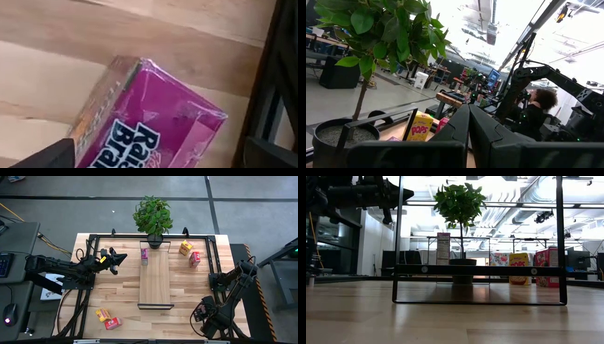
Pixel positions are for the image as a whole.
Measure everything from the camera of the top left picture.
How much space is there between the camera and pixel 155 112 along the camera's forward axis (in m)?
0.101

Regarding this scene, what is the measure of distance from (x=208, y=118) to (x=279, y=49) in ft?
0.531

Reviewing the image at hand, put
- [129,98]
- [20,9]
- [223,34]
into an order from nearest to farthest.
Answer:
[129,98], [20,9], [223,34]

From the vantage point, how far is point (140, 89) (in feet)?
0.327

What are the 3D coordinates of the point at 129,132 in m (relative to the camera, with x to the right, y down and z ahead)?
(-0.007, 0.017, 0.099)

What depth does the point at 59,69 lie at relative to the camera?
0.212m

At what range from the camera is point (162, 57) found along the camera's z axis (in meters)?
0.228

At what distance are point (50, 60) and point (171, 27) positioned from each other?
0.096m

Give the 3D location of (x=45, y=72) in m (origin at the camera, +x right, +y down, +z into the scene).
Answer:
(-0.078, -0.008, 0.210)

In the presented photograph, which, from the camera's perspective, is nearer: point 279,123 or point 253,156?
point 253,156

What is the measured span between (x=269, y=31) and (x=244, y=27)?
23mm

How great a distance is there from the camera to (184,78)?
23.4 centimetres

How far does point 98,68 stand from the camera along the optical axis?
218 millimetres

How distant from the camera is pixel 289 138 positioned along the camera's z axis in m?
0.253

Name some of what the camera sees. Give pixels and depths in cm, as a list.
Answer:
- pink cereal box (144, 165): 10.1 cm

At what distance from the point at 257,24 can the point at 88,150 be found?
19.7 centimetres

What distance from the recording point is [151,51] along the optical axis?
22.6 centimetres

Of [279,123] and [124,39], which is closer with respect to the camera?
[124,39]
